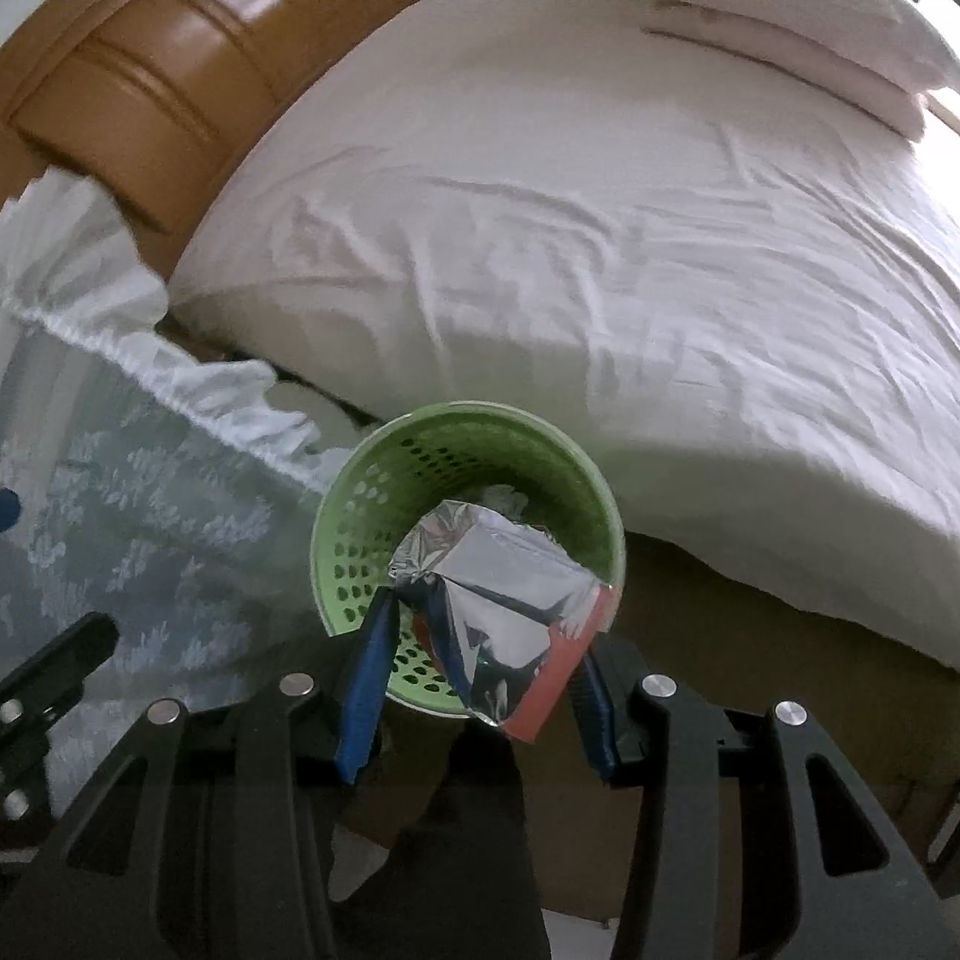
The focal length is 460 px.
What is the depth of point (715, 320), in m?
0.384
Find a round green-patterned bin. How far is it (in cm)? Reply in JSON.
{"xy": [444, 451], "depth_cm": 47.4}
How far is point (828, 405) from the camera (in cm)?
34.1
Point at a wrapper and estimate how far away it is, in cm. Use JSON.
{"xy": [505, 614], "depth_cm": 9.4}
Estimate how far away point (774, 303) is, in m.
0.377
